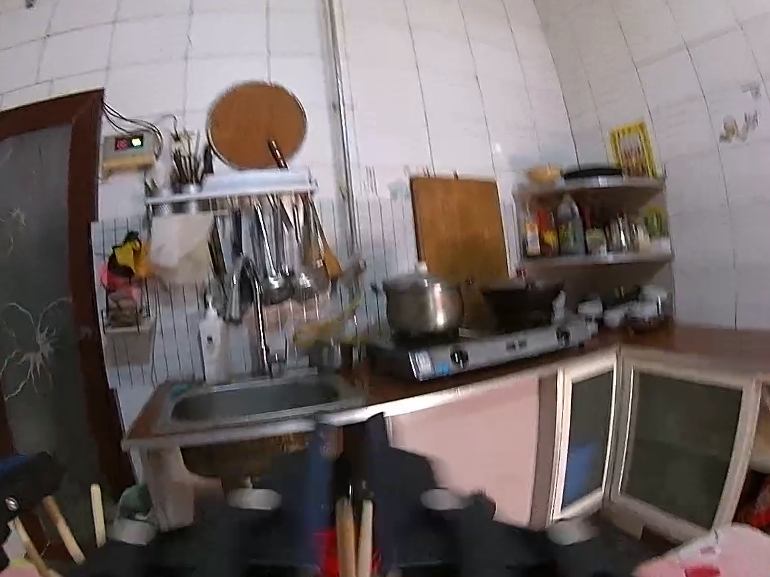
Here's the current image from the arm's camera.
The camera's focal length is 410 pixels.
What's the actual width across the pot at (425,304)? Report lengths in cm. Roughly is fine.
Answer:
23cm
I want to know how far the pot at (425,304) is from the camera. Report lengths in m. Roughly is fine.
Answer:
Maybe 1.19m.
